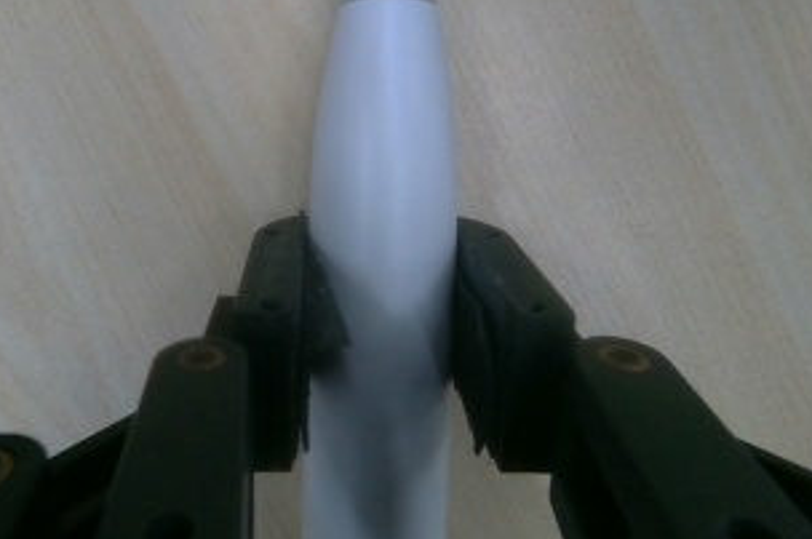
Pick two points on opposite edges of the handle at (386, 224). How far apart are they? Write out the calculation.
Physical size ≈ 2.2 cm
Endpoints: (311, 223), (455, 225)
Apparent size = √((455 − 311)² + (225 − 223)²) = 144 px
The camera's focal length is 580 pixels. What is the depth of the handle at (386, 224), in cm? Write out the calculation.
Depth = focal length × physical size ÷ apparent size = 580 × 2.2 ÷ 144 = 8.9 cm
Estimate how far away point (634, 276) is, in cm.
11.5
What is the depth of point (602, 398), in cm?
6.1
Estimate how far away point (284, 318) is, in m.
0.07
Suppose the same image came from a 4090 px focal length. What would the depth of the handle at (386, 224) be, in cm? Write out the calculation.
Depth = focal length × physical size ÷ apparent size = 4090 × 2.2 ÷ 144 = 62.5 cm
